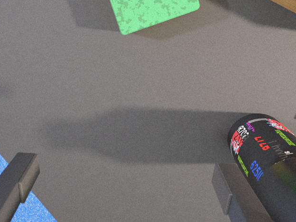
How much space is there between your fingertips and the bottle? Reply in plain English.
Around 4.6 inches, I'd say.

